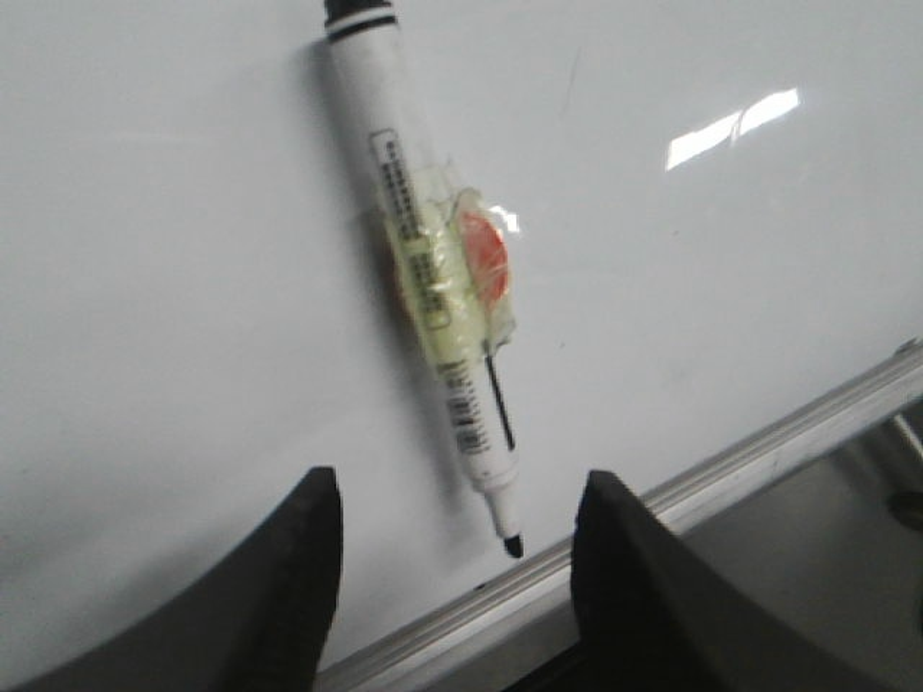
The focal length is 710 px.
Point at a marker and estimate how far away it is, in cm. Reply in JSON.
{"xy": [443, 238], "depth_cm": 15.6}
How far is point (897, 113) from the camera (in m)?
0.224
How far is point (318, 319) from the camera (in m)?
0.169
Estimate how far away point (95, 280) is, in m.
0.151
